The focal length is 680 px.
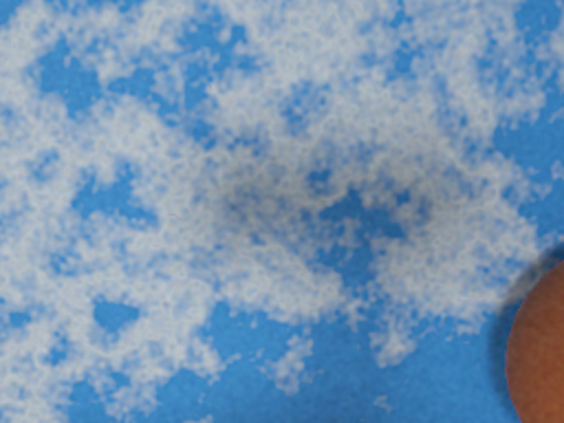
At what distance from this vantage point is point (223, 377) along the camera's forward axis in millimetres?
197

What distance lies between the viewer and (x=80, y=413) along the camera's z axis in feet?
0.636

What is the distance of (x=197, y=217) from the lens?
19.1 centimetres

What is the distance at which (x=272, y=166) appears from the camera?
0.627 ft

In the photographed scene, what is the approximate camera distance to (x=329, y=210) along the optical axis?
19.4 cm

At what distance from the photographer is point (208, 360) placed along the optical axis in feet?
0.643

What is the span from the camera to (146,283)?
19.1 centimetres

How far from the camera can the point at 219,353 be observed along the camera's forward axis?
196 mm
